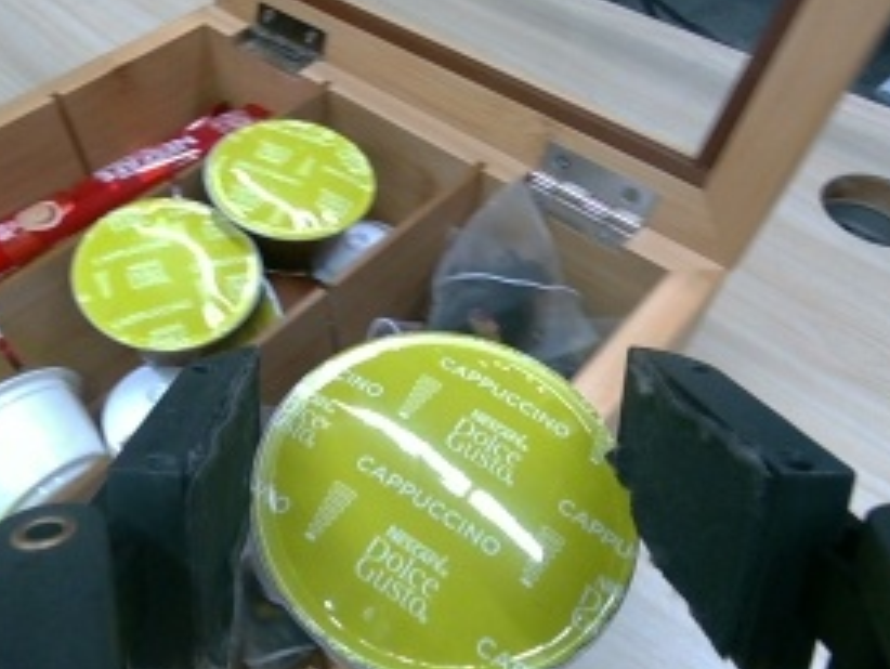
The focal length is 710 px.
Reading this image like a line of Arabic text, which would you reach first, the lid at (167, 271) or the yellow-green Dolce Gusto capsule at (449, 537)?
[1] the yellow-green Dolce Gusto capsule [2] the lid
1
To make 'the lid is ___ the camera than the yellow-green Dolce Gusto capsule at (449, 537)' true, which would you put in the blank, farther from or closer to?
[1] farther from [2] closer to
1
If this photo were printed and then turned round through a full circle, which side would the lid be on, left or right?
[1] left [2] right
1
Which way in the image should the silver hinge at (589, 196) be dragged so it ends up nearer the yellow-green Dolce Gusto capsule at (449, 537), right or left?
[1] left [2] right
1
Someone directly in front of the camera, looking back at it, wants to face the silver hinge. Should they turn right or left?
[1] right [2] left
2
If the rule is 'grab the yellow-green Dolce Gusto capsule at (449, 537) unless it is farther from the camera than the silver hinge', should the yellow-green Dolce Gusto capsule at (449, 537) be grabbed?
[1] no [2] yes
2
